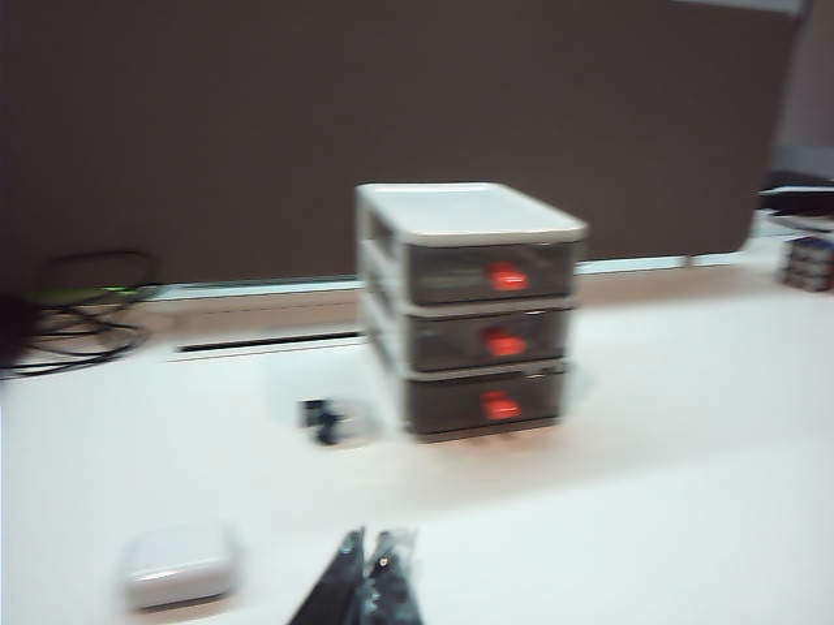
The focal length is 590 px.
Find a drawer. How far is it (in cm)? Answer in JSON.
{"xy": [537, 270], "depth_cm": 40.9}
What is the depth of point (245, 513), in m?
0.356
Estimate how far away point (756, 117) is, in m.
0.766
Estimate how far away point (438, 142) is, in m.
0.659
